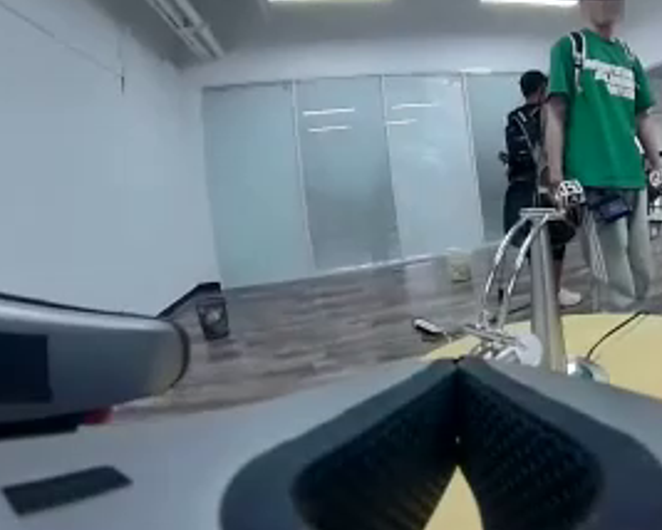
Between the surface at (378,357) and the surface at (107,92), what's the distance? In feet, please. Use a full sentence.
Between the surface at (378,357) and the surface at (107,92), the distance is 9.6 feet.
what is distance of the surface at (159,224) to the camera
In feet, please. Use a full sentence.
Judging by eye, the surface at (159,224) is 12.6 feet from the camera.
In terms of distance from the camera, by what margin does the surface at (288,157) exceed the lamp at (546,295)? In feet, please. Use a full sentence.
The range offset of the surface at (288,157) beyond the lamp at (546,295) is 13.6 feet.
